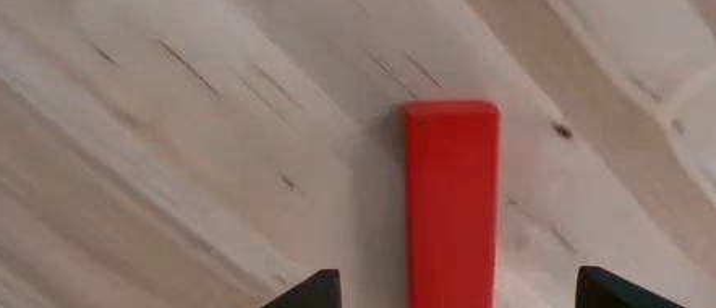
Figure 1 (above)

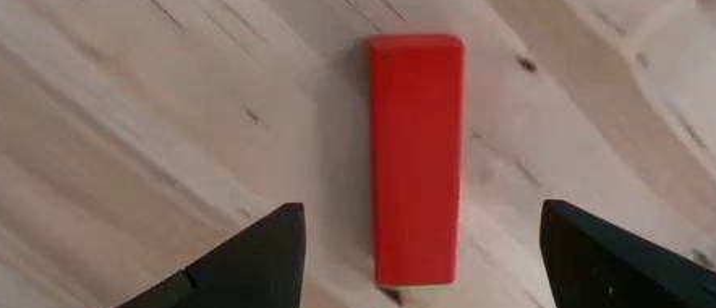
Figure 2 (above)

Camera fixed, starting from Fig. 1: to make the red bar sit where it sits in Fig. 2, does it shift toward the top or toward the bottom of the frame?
toward the top

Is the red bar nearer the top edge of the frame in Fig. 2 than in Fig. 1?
yes

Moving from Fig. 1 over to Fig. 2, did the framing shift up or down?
down

